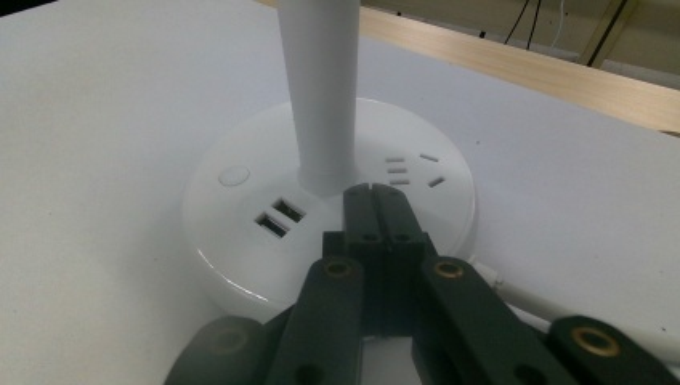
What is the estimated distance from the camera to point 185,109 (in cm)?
22.4

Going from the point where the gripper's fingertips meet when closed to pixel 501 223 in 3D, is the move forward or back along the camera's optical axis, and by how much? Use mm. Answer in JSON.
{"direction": "forward", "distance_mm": 46}

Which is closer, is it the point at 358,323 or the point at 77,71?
the point at 358,323

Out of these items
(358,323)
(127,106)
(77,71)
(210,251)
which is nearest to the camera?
(358,323)

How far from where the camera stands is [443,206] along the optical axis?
0.126 metres

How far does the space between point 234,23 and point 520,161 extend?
26.8cm

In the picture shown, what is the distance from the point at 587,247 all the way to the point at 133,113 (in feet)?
0.857

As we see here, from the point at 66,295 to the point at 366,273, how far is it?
132 millimetres

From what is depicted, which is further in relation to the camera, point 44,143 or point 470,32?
point 470,32

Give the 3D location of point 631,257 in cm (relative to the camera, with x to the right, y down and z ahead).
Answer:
(12.2, 2.7, 14.5)

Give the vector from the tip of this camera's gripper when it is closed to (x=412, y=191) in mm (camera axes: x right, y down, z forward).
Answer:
(19, -7, 19)

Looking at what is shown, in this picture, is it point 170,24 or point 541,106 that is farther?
point 170,24

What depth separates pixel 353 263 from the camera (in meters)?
0.071

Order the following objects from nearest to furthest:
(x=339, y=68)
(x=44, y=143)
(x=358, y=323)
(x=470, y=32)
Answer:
(x=358, y=323), (x=339, y=68), (x=44, y=143), (x=470, y=32)

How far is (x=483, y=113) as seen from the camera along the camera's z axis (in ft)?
0.701

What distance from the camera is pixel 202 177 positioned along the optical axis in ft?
0.459

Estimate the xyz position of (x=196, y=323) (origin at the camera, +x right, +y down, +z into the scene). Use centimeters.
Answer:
(-5.3, 4.9, 12.9)

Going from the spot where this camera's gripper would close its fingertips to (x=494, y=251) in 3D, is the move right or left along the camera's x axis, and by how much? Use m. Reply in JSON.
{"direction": "right", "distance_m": 0.058}

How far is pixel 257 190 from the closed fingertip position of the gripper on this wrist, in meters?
0.046

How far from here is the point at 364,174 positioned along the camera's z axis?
0.138 m

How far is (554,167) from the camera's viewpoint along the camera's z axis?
182mm

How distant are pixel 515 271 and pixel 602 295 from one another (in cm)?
3.2

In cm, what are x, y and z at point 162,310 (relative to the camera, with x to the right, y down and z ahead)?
(-6.8, 4.6, 13.3)

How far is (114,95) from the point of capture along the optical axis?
0.778 ft

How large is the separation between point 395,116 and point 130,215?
0.134 metres

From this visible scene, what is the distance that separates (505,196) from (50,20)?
0.421 m

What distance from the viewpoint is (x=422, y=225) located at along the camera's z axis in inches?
4.70
